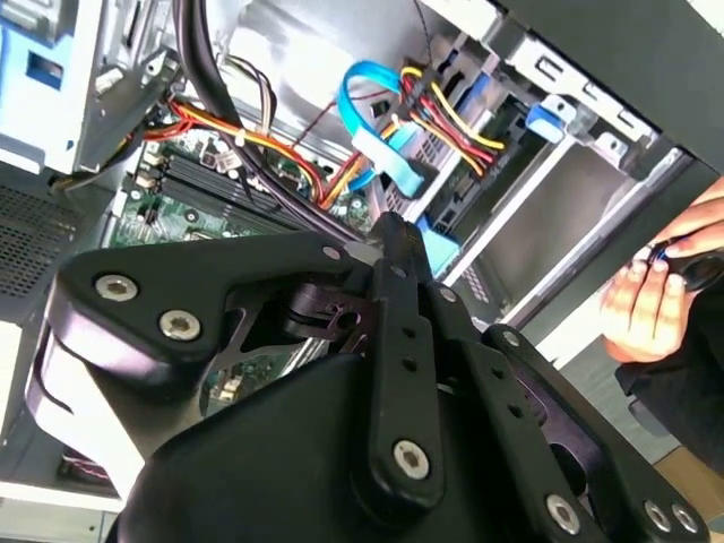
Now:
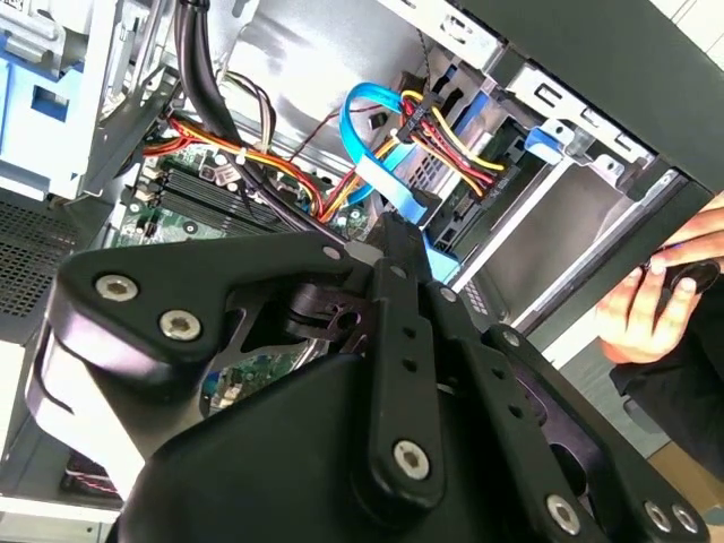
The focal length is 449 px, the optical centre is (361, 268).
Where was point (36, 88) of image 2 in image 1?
[31, 55]
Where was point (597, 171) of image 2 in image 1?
[600, 152]
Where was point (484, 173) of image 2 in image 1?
[485, 151]
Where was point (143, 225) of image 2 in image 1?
[143, 213]
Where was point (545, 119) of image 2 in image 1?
[546, 94]
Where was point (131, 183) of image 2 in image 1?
[132, 170]
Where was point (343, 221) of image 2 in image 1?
[344, 210]
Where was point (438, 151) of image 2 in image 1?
[439, 129]
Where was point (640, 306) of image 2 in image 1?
[643, 303]
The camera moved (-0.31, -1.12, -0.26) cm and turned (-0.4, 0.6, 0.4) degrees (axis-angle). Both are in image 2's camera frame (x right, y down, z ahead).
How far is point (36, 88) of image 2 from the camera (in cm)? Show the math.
In image 1: (31, 55)
Lens distortion: small
With the camera's turn undone = (31, 55) rotated by (0.4, -0.6, -0.4) degrees = (21, 52)
Parallax in y = 52 - 88 = -36 px
Pixels from centre = 52 - 268 = -216 px
Depth = (focal length * move down - pixels from centre * move ahead) / parallax = (449 * (-1.12) - (-216) * (-0.26)) / (-36) = (-502.88 - 56.16) / (-36) = -559.04 / (-36) = 15.5 cm
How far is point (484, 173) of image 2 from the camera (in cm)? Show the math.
In image 1: (485, 151)
Lens distortion: small
With the camera's turn undone = (485, 151) rotated by (0.4, -0.6, -0.4) degrees = (479, 147)
Parallax in y = 147 - 173 = -26 px
Pixels from centre = 147 - 268 = -121 px
Depth = (focal length * move down - pixels from centre * move ahead) / parallax = (449 * (-1.12) - (-121) * (-0.26)) / (-26) = (-502.88 - 31.46) / (-26) = -534.34 / (-26) = 20.6 cm
